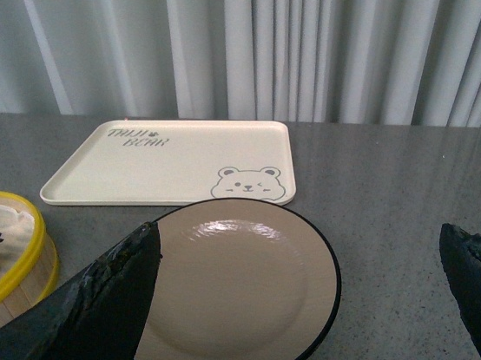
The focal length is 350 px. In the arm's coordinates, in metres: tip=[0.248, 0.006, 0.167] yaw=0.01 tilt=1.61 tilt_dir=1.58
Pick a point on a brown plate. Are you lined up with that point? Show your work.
Brown plate: pixel (239, 291)
Where the gripper would land, going straight down: below the image
Offset right in the image ≈ -0.039 m
Offset up in the image ≈ 0.169 m
Image right, in the arm's axes = (cos(yaw), sin(yaw)) = (cos(0.01), sin(0.01)) = (1.000, 0.010)
Image up, in the arm's axes = (-sin(yaw), cos(yaw)) = (-0.010, 1.000)
Move = offset right × image right + offset up × image up = -0.039 × (1.000, 0.010) + 0.169 × (-0.010, 1.000) = (-0.041, 0.169) m
Goal = tip + move = (0.248, 0.006) + (-0.041, 0.169) = (0.207, 0.175) m
Distance to move = √((-0.041)² + 0.169²) = 0.174 m
Lined up (within 0.02 m)? 0.174 ≥ 0.02, so no
